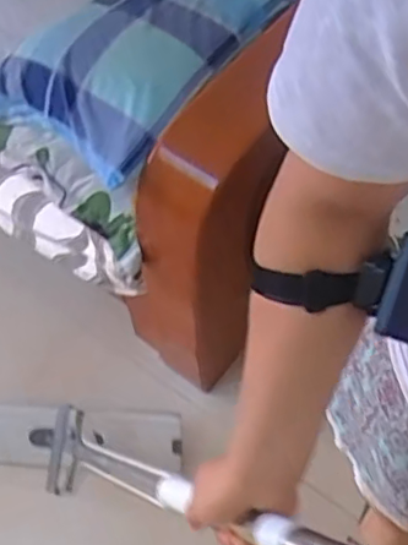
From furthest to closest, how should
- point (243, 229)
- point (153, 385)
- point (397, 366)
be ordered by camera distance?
point (153, 385)
point (243, 229)
point (397, 366)

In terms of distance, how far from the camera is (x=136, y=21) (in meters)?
1.059

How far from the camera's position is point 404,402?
595 mm

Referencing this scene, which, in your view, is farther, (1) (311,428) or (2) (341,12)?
(1) (311,428)

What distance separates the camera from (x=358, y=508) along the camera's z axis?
1.317 meters

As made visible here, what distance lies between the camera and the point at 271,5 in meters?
1.115

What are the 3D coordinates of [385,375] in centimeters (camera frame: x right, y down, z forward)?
(15.5, 8.8, 61.9)

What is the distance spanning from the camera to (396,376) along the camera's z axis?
59.3 cm

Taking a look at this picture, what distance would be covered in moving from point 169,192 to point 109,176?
85 mm

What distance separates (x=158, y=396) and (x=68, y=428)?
43.8cm

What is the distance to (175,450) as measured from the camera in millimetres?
1319

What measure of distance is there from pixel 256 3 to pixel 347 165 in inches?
32.61

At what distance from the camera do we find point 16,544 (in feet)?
4.429

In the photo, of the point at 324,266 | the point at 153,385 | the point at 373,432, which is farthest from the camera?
the point at 153,385

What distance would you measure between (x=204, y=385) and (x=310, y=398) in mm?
875

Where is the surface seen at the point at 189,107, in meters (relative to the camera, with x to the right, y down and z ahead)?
(-0.021, -0.232, 0.982)

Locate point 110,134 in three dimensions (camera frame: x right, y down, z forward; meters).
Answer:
(-0.128, -0.190, 0.959)

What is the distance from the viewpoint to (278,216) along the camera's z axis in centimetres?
47.2

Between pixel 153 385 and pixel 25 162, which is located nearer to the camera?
pixel 25 162

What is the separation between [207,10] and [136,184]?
0.311 meters

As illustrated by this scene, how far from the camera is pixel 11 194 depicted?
1290 mm

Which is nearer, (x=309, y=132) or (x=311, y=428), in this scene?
(x=309, y=132)

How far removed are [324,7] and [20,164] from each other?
887 mm
